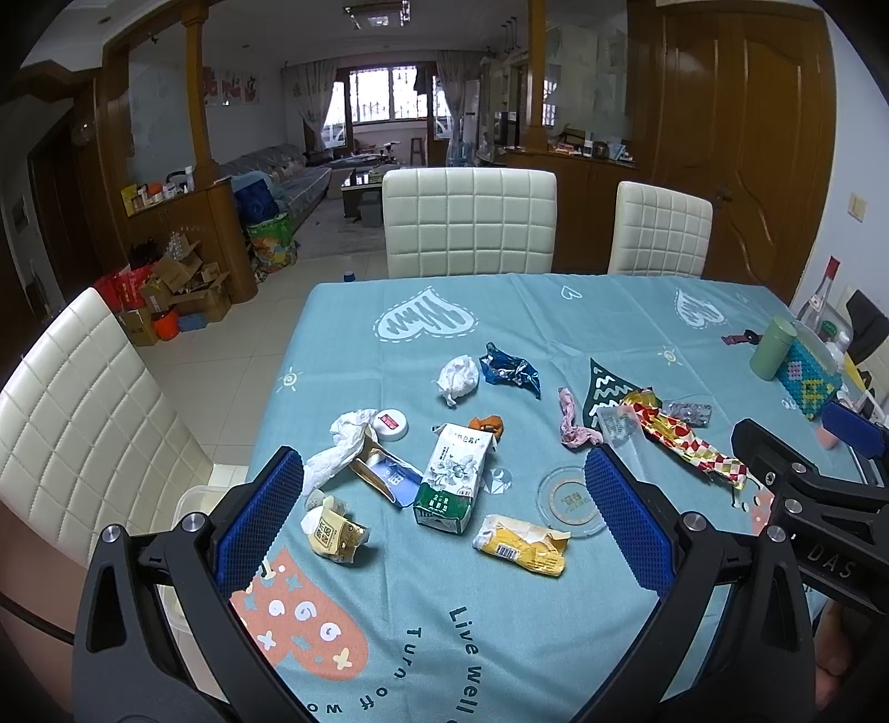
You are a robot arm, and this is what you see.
Suppose the image is rotated so its right edge becomes the top edge. Would the red-and-gold wrapper @ (x=687, y=442) be below or above the yellow wrapper @ (x=523, y=544)? Answer in JSON.
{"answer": "above"}
Starting at the red-and-gold wrapper @ (x=687, y=442) in the picture, which direction, left or right, leads horizontally to the yellow wrapper @ (x=523, y=544)? Answer in JSON.
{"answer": "left"}
